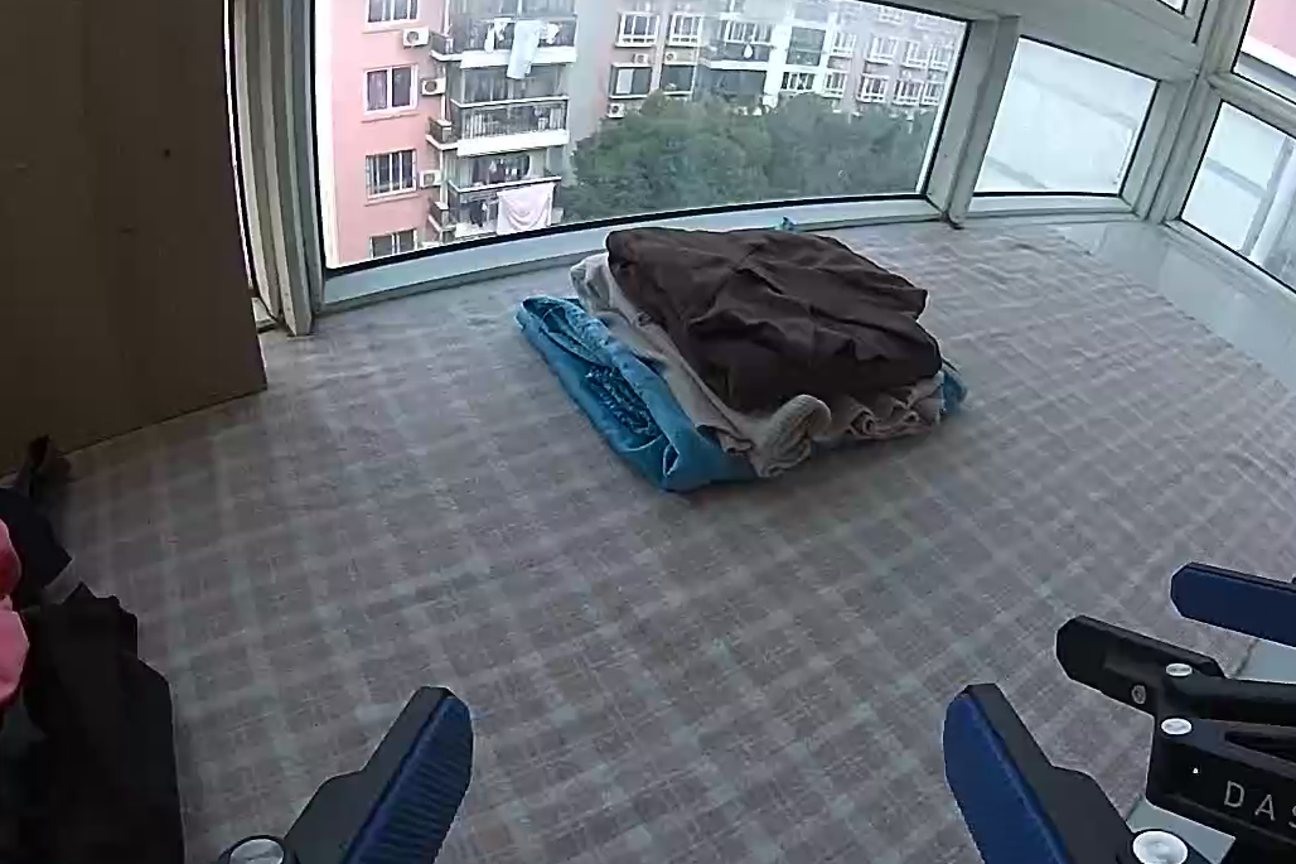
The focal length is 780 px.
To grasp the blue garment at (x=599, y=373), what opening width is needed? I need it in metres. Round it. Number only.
0.06
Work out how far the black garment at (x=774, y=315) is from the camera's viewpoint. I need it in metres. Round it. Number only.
0.58
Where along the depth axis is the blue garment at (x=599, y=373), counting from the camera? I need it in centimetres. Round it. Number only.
59
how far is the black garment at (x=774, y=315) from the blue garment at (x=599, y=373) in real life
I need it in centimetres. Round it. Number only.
14
